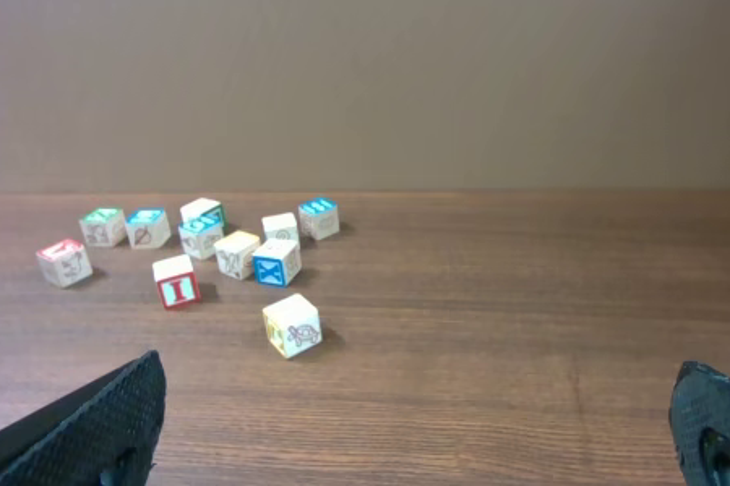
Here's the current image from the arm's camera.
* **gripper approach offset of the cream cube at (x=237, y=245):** 33.7 cm
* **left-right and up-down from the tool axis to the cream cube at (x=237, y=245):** left 16.4 cm, then down 16.7 cm
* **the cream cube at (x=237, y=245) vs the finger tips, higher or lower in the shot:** higher
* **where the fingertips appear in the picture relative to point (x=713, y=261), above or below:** below
